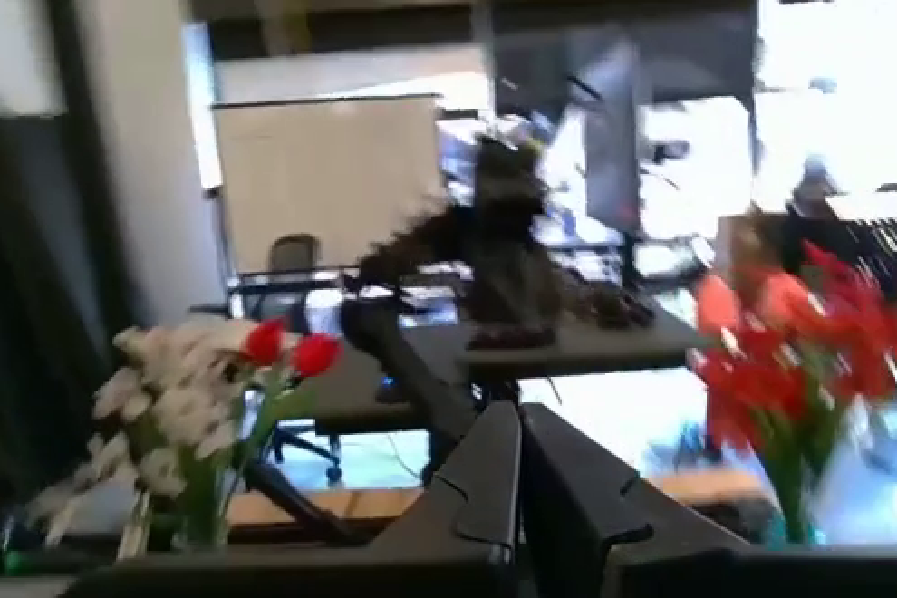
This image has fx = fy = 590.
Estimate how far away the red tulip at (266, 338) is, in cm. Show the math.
True span: about 4.4 cm
Opposite edges: (254, 364), (276, 320)
Apparent span = sqrt((276 - 254)^2 + (364 - 320)^2) = 49 px
Depth = focal length * true span / apparent span = 590 * 4.4 / 49 = 53.0 cm
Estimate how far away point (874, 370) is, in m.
0.373
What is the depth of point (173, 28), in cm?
298.3
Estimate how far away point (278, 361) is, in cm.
54.1
